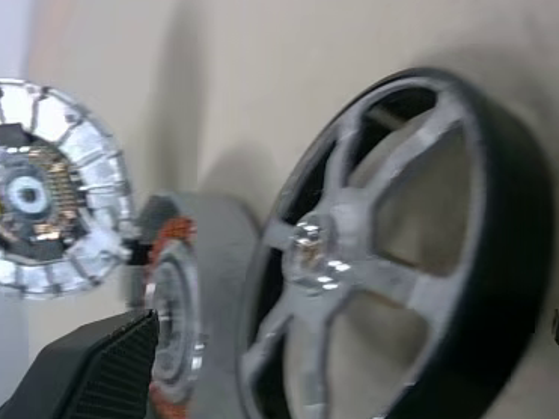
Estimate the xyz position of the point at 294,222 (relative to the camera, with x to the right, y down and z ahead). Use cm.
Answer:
(0.4, 0.3, 14.6)

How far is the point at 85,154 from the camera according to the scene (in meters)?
0.23

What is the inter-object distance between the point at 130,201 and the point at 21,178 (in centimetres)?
4.6

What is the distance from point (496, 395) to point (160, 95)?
0.25 metres

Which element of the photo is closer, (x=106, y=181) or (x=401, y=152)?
(x=401, y=152)

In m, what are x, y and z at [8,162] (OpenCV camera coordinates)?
(-0.108, -0.019, 0.240)

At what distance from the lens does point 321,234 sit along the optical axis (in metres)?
0.13

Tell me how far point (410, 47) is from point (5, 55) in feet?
2.17

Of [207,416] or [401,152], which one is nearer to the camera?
[401,152]

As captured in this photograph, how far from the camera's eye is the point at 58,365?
0.235 ft

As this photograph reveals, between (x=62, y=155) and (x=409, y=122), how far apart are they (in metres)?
0.16

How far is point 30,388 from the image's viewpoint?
0.222 ft

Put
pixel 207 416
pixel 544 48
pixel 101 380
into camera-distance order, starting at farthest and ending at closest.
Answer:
pixel 207 416 → pixel 544 48 → pixel 101 380

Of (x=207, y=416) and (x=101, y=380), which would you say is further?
(x=207, y=416)

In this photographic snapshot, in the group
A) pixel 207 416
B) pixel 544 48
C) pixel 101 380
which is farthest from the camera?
pixel 207 416

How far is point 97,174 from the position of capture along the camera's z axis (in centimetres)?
23.7

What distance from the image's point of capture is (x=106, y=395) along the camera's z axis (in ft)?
0.24

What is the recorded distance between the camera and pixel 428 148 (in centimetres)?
10.8

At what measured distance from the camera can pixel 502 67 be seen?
0.392ft

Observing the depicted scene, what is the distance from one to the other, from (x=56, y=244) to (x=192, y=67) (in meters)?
0.10

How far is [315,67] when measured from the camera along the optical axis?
0.18 metres

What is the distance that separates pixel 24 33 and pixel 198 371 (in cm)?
62.1

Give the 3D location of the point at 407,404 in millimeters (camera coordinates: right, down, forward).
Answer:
(20, 31, 92)
